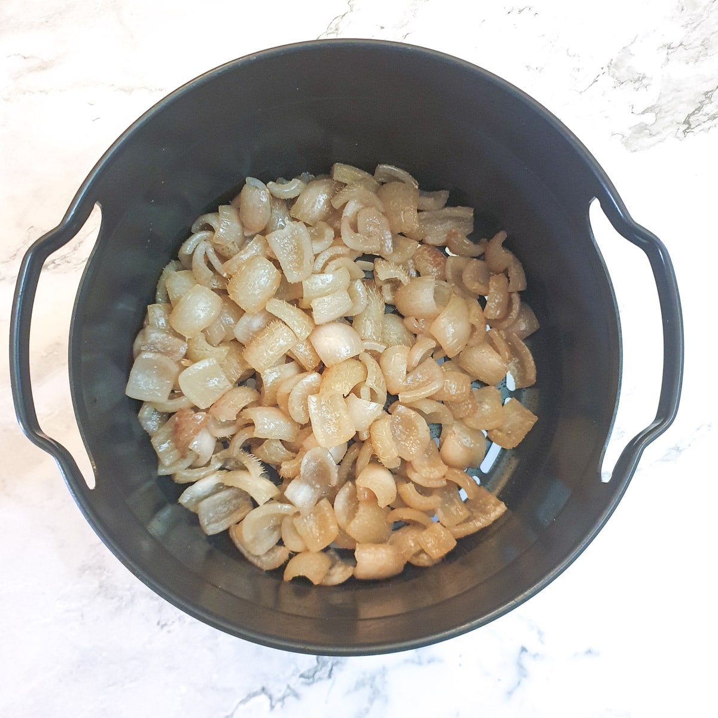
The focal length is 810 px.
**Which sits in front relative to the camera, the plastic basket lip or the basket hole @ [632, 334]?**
The plastic basket lip

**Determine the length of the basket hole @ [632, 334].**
0.113 m

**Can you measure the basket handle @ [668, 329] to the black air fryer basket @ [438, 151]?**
0.112 m

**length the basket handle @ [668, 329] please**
0.093 m

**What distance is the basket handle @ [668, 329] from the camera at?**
0.270 m

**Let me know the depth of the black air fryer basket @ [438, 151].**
0.318 m

